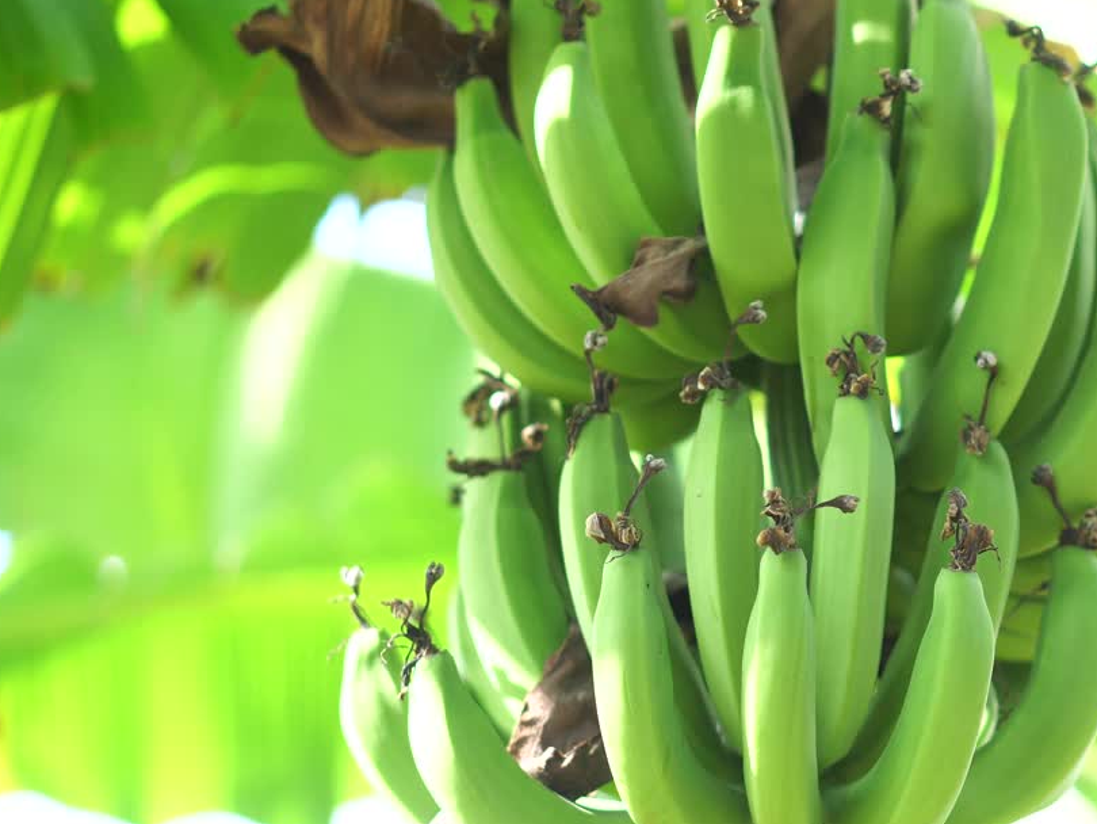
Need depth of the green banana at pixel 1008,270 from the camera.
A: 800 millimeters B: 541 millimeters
A
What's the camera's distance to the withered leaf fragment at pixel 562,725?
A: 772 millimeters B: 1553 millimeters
A
